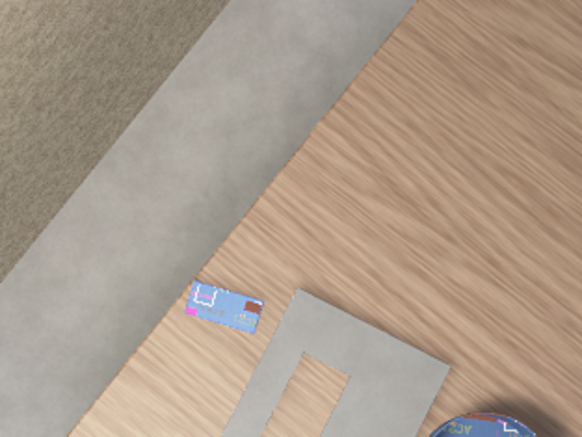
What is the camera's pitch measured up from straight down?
8°
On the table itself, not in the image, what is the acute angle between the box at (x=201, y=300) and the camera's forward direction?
69°
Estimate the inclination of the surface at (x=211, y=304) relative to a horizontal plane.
0°
